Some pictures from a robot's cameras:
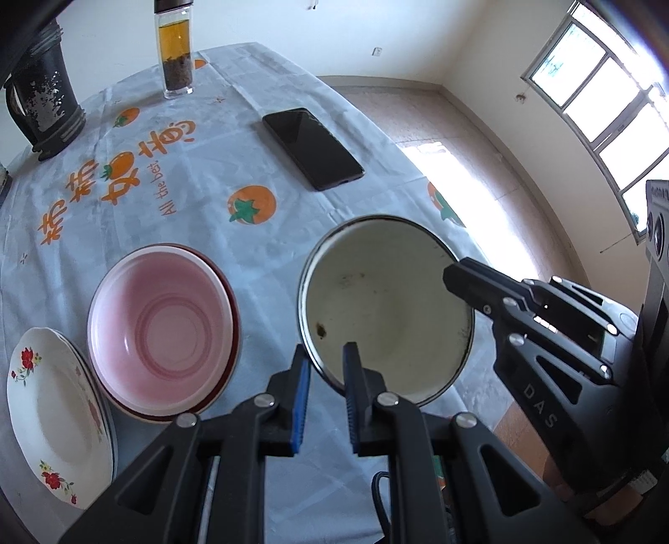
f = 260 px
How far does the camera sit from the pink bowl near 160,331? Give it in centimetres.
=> 18.3cm.
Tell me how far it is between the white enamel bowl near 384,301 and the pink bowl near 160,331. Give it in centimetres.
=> 18.4cm.
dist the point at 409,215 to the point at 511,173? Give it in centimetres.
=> 281.3cm.
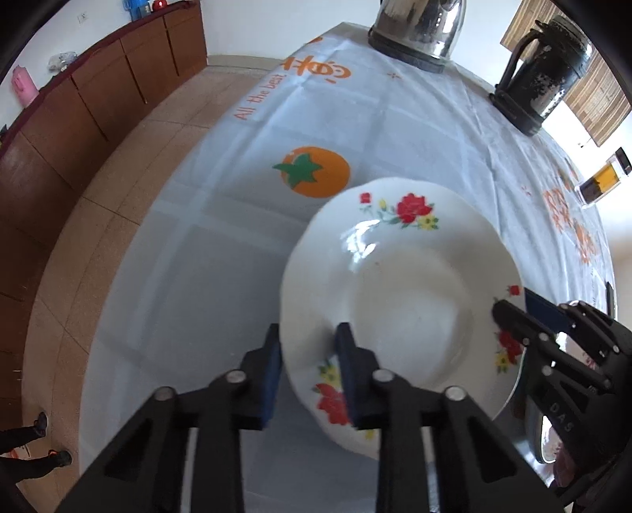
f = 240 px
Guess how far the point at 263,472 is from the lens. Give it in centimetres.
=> 10.8cm.
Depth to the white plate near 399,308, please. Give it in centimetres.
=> 14.5cm.
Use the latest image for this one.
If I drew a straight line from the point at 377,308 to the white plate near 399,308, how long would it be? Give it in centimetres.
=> 1.5cm.
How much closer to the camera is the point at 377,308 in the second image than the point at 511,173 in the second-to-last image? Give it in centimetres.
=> 190.5cm.
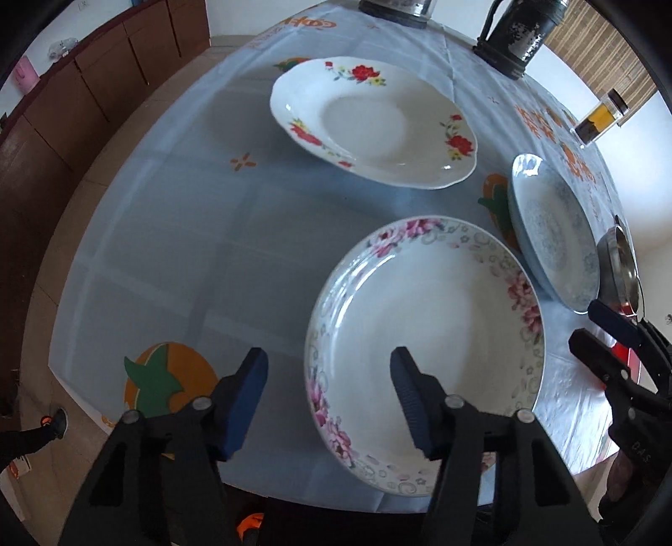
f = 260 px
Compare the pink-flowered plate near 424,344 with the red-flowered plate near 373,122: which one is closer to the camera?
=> The pink-flowered plate.
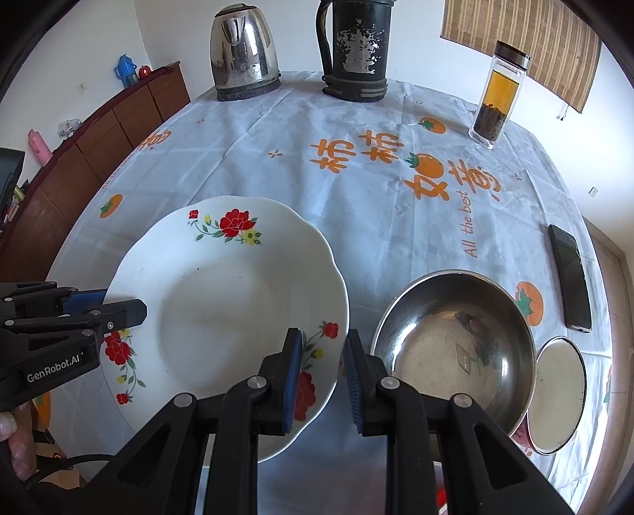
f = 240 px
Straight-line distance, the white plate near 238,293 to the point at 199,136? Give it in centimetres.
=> 36.1cm.
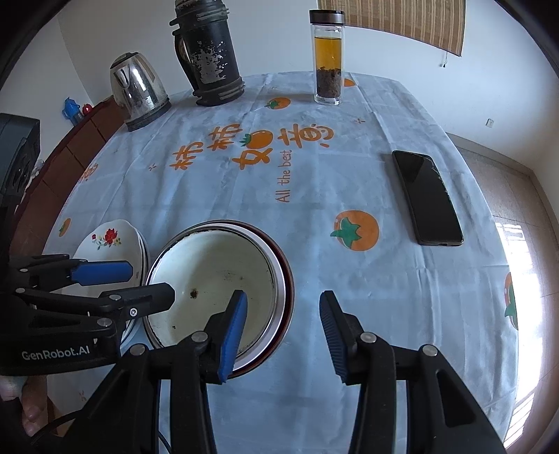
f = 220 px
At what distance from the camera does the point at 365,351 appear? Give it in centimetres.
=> 7.0cm.
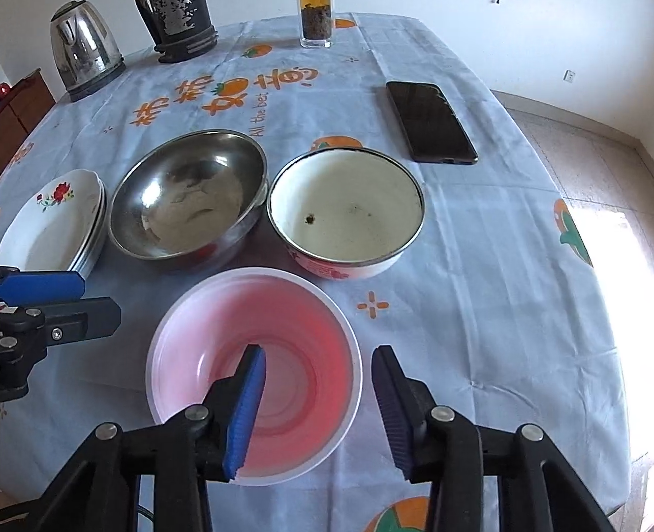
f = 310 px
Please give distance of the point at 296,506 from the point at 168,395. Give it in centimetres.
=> 10.4cm.
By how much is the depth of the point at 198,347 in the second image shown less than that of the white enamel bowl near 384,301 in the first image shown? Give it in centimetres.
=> 4.5cm.
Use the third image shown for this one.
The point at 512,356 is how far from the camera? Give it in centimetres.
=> 15.3cm.
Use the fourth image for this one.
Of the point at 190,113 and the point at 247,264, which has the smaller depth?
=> The point at 247,264.
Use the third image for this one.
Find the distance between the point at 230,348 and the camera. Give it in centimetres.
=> 14.3cm.
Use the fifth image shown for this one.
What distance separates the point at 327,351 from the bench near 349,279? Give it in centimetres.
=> 7.4cm.
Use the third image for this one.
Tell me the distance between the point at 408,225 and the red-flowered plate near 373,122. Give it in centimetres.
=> 12.2cm.
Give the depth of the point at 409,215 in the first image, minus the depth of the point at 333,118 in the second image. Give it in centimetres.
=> 10.6cm.
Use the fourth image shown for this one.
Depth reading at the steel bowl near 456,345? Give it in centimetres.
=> 15.6cm.
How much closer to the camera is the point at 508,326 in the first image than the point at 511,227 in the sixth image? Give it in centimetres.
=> 15.5cm.
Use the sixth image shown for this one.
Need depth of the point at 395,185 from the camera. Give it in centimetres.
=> 22.8cm.
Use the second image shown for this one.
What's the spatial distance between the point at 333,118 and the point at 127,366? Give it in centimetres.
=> 26.6cm.
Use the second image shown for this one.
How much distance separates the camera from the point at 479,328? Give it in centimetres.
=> 14.1cm.
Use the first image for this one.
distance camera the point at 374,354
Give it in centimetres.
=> 16.6cm.
